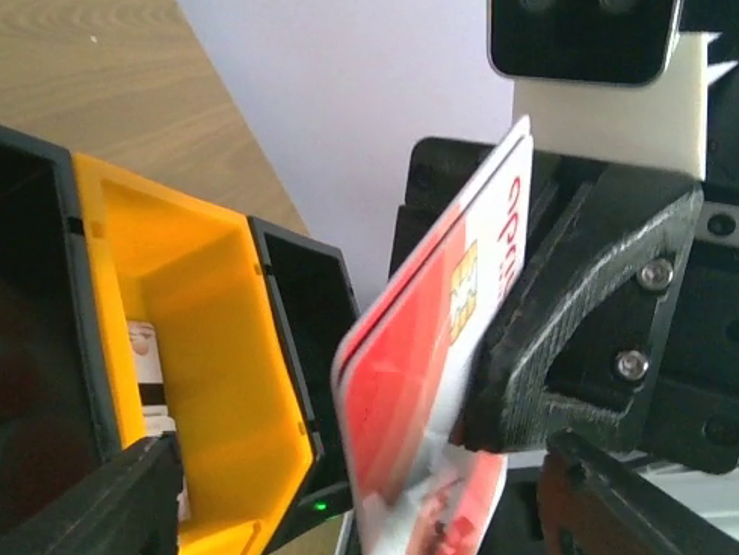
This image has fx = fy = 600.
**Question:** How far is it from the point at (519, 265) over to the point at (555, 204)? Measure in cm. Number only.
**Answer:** 4.5

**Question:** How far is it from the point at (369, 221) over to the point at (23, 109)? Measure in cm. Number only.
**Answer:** 38.1

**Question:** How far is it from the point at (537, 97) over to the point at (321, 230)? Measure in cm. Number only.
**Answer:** 51.4

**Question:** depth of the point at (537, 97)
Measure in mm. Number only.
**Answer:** 152

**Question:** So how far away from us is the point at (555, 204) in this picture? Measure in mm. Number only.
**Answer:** 136

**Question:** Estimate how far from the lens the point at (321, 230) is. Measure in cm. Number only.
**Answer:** 65.6

